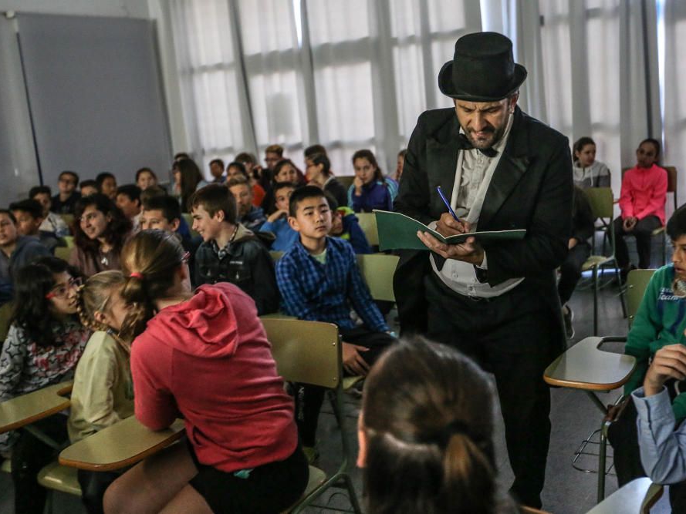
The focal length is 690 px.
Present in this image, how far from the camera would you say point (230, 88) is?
894cm

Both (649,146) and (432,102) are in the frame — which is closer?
(649,146)

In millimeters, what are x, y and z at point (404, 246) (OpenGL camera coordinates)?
(179, 29, -2011)

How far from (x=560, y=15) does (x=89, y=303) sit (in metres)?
5.43

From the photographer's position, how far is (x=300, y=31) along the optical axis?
26.9 feet

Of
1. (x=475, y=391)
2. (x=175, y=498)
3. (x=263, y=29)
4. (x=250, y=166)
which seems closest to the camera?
(x=475, y=391)

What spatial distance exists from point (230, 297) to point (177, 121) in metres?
8.13

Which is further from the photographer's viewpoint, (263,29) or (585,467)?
(263,29)

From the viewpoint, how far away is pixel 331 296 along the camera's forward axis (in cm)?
300

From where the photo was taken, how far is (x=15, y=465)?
2.29 m

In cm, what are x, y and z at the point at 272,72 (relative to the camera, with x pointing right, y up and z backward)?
(-87, 229, -857)

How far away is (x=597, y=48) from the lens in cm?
622

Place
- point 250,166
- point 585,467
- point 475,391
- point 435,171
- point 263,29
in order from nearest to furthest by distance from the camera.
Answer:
point 475,391 → point 435,171 → point 585,467 → point 250,166 → point 263,29

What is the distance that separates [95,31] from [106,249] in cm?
558

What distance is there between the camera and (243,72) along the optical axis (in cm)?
876

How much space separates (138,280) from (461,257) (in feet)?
2.87

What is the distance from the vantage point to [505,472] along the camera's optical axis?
269cm

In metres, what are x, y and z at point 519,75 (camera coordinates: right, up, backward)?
(0.49, 0.50, -1.91)

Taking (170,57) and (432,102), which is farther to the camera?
(170,57)

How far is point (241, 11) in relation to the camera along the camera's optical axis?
8629mm

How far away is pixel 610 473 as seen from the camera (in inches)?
103

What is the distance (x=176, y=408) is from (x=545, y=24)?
5.77m

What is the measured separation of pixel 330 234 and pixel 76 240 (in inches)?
56.2
